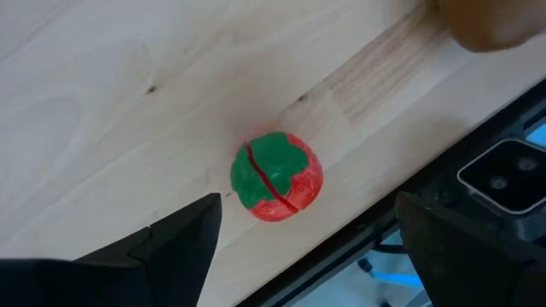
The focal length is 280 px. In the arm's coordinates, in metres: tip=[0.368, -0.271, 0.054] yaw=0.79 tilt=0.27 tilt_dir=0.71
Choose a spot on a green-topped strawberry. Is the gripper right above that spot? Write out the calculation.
Green-topped strawberry: at (276, 177)
Going straight down, the gripper lands at: (292, 192)
Error right in the image ≈ -0.006 m
Error up in the image ≈ 0.006 m
Image right, in the arm's axes = (cos(yaw), sin(yaw)) = (cos(0.79), sin(0.79)) = (0.704, 0.710)
Image up, in the arm's axes = (-sin(yaw), cos(yaw)) = (-0.710, 0.704)
Move = error right × image right + error up × image up = -0.006 × (0.704, 0.710) + 0.006 × (-0.710, 0.704) = (-0.008, 0.000) m
Goal = tip + move = (0.368, -0.271) + (-0.008, 0.000) = (0.360, -0.271) m
Distance to move = √((-0.008)² + 0.000²) = 0.008 m
Lined up (within 0.02 m)? 0.008 < 0.02, so yes
